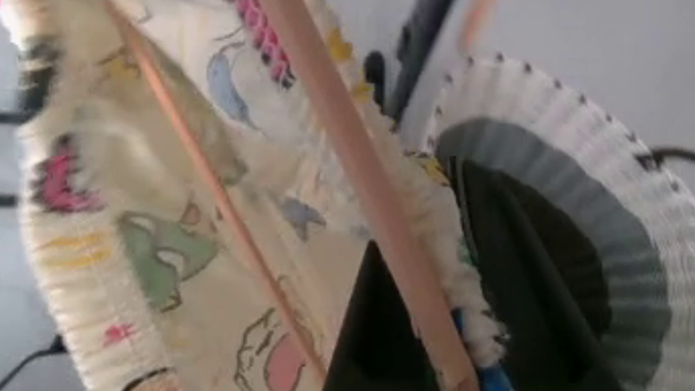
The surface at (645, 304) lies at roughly 0.844 meters from the camera.
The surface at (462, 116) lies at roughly 0.801 meters from the camera.
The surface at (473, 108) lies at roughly 0.792 meters from the camera.
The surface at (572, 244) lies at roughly 0.944 meters from the camera.
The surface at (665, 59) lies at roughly 1.159 meters from the camera.
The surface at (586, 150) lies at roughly 0.772 meters from the camera.
